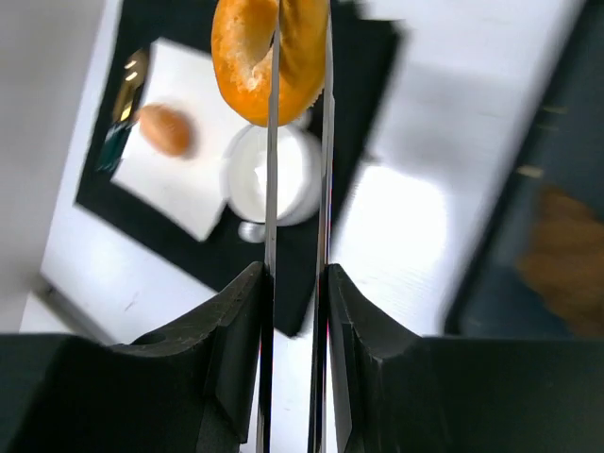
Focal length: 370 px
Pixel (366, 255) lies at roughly 14.8 inches from the camera.
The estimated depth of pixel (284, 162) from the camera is 14.5 inches.
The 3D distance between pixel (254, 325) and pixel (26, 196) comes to 27.1 inches.
